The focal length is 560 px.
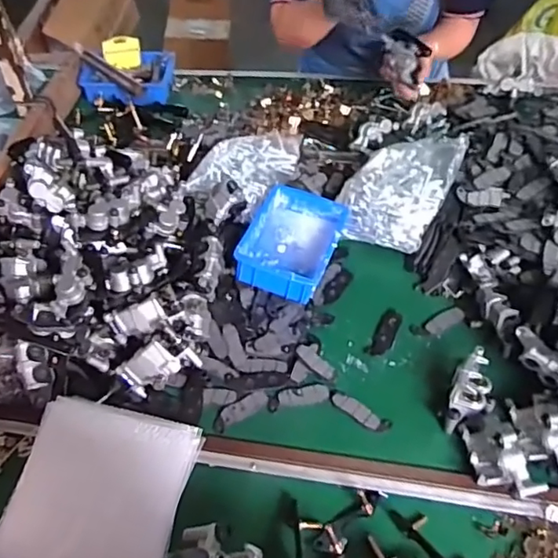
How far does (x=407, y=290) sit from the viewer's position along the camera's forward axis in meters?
0.930

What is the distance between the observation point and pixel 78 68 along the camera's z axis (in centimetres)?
121.3

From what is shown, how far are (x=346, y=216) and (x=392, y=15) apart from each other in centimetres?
48.4

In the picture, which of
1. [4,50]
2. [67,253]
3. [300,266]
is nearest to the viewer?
[67,253]

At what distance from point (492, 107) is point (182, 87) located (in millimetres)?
664

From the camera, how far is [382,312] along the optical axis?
0.901m

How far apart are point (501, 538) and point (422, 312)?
1.094ft

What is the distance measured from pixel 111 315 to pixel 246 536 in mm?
354

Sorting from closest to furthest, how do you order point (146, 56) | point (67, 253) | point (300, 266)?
point (67, 253) → point (300, 266) → point (146, 56)

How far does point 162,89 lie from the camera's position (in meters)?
1.233

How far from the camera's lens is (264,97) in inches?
48.14

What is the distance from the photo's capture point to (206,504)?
2.354 feet

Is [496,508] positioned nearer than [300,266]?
Yes

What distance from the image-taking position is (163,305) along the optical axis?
2.567 feet

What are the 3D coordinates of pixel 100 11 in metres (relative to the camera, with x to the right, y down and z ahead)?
(-0.524, -0.779, 1.607)

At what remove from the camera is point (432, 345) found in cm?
86.3

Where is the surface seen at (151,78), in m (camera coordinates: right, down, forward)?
(-0.289, -0.452, 1.248)

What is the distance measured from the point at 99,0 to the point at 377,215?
45.92 inches

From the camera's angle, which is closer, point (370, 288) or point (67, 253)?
point (67, 253)

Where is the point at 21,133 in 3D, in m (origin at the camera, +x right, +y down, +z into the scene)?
(-0.519, -0.293, 1.086)

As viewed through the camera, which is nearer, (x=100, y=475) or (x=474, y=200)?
(x=100, y=475)

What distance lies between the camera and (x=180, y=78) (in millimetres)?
1298

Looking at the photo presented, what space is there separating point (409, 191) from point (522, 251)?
20.1cm
